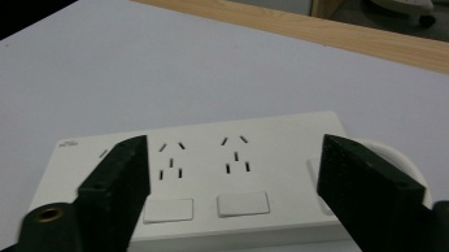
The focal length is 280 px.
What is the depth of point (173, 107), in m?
0.264
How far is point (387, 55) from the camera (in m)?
0.317
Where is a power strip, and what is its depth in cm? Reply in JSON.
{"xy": [208, 174], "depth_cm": 18.1}
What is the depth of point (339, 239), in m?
0.166
